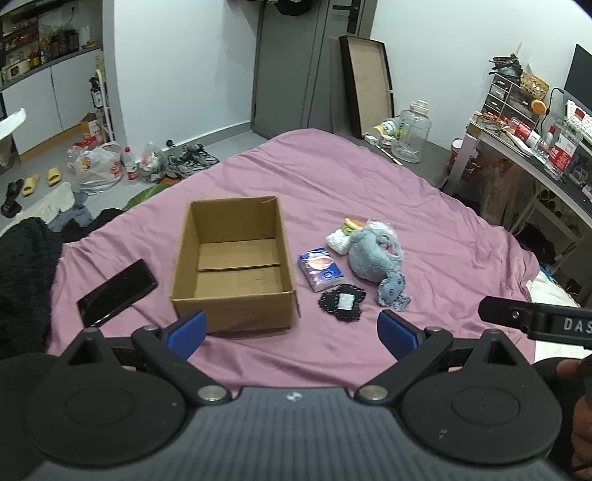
how far away is the blue tissue pack from the camera in this shot
In cm, please.
43.3 centimeters

please estimate depth for the blue-grey stuffed toy
In cm, please.
41.7 centimeters

Next: the black phone or the point at (432, 254), which is closer to the camera?
the black phone

How much farther than the point at (376, 347) is the point at (421, 215) from the camera, in cm?
23.6 centimeters

